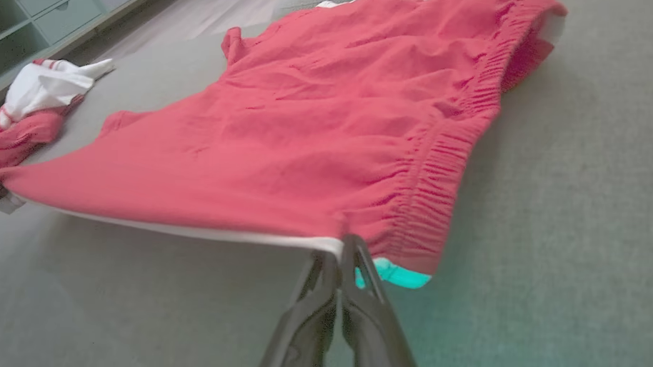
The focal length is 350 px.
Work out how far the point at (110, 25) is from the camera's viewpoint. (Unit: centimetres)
Around 255.9cm.
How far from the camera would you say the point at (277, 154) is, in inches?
Around 7.6in.
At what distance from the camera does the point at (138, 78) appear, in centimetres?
Around 44.9cm.
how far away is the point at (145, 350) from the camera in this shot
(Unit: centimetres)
Around 17.9cm.
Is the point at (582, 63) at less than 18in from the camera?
Yep.
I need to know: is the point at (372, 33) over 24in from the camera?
Nope.
